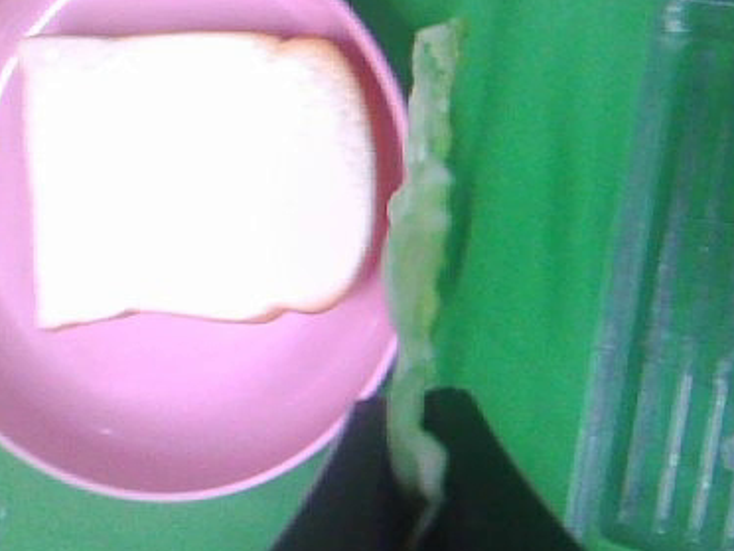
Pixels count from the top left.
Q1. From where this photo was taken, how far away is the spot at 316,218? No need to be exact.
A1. 33 cm

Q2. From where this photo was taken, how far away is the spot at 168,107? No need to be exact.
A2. 34 cm

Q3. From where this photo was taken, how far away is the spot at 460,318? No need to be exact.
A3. 34 cm

